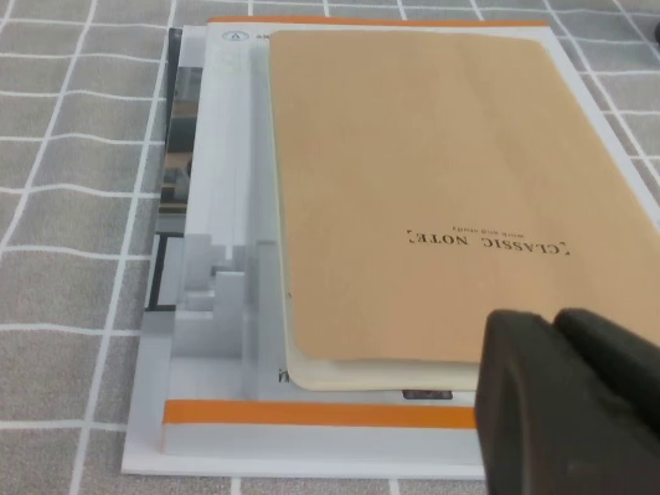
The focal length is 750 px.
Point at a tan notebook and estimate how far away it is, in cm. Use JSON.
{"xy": [454, 191], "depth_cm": 29.6}
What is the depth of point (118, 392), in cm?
26.2
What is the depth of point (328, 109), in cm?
34.0
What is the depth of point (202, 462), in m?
0.237
